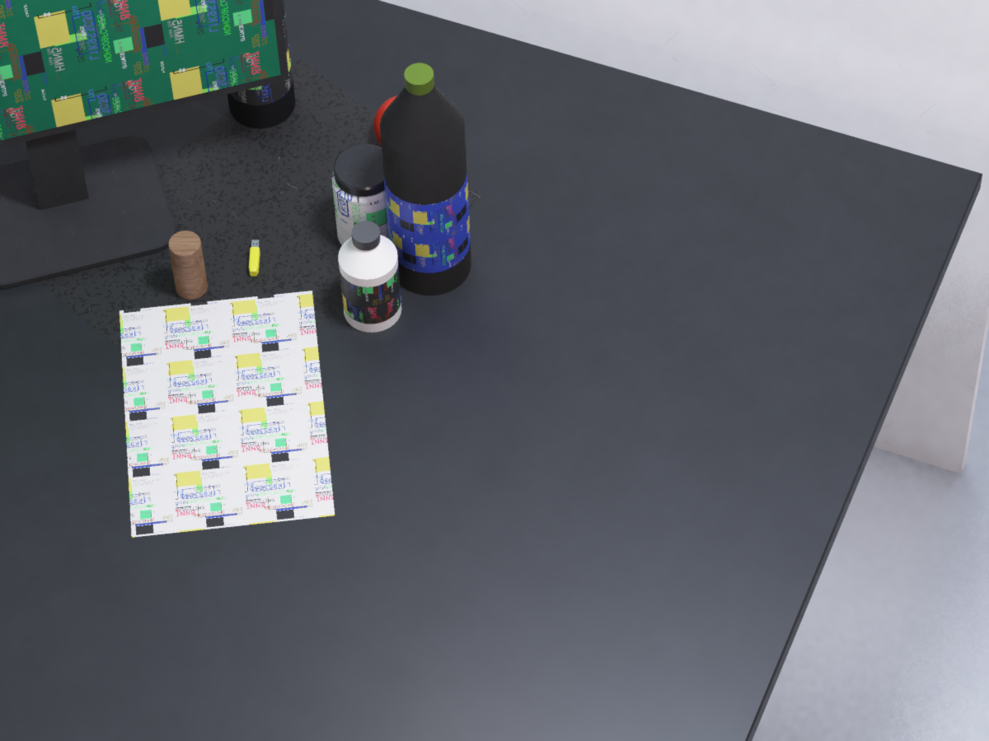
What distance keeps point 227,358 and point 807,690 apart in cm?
100.3

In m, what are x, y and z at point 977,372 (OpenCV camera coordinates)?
(0.612, 0.003, 4.011)

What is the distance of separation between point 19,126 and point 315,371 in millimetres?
411

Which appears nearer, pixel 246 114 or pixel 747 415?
pixel 747 415

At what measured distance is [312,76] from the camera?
3.634 meters

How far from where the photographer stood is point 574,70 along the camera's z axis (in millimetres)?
3629

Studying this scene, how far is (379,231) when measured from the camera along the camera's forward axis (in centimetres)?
332.3

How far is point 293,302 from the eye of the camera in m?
3.438

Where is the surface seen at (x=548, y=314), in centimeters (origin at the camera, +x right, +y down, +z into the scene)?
(5.8, -6.0, 342.0)

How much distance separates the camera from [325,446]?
3323 millimetres

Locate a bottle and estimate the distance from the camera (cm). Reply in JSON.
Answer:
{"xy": [369, 279], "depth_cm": 333.7}

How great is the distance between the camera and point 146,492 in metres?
3.294

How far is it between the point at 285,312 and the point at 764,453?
54.4 centimetres

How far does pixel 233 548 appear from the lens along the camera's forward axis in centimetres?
325.0

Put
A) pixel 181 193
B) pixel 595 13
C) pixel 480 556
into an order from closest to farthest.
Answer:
pixel 480 556 → pixel 181 193 → pixel 595 13

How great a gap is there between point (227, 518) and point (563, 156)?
599mm

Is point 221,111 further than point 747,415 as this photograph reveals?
Yes

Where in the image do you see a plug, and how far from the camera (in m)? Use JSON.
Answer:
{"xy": [254, 258], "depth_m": 3.460}

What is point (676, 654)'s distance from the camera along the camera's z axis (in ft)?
10.373
